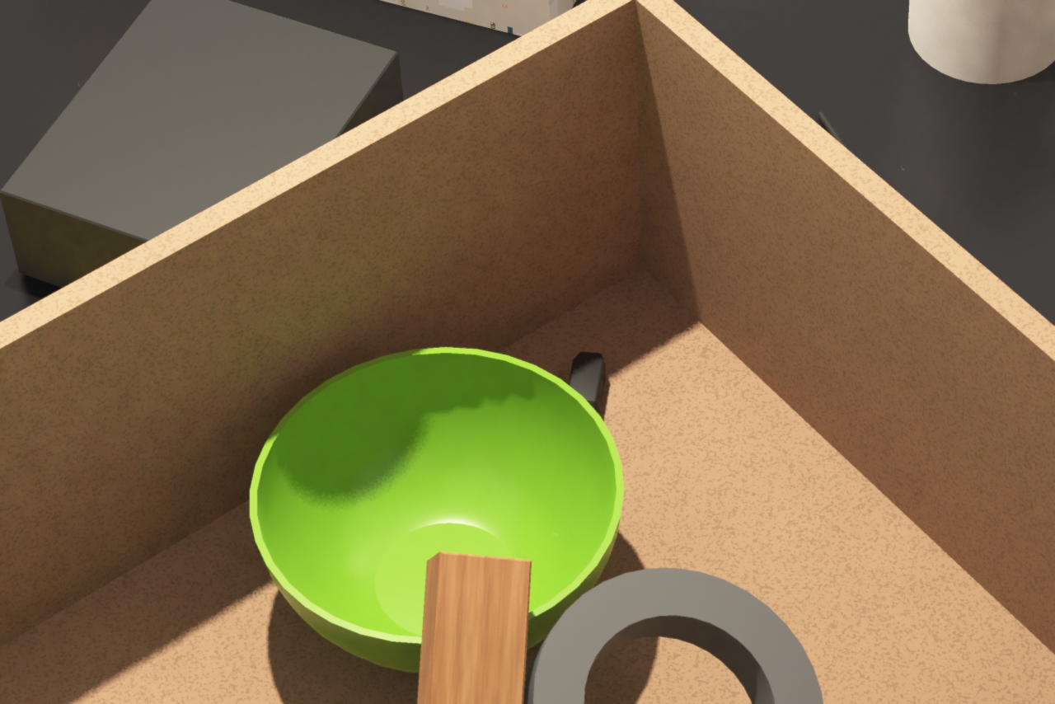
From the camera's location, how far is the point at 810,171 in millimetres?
1239

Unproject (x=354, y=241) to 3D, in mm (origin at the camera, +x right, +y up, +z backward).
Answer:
(-71, 45, -1276)

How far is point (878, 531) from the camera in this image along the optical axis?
1315 mm

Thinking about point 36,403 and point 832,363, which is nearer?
point 36,403

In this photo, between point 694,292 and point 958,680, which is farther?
point 694,292

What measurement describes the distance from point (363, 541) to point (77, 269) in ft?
0.67

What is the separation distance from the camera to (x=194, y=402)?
1275 millimetres

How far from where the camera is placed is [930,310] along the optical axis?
1.21 m

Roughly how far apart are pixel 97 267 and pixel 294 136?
4.21 inches

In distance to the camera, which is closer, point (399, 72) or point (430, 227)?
point (430, 227)

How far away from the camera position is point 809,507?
4.345 ft

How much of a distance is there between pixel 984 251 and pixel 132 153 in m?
0.39

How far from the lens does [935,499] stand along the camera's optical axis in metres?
1.29

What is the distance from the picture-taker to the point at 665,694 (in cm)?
126.5

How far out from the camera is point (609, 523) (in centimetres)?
126.3

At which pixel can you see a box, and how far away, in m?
[185, 128], 1.415 m

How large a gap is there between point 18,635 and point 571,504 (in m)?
0.24

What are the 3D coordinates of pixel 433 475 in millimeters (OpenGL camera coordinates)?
(-40, -53, -1328)
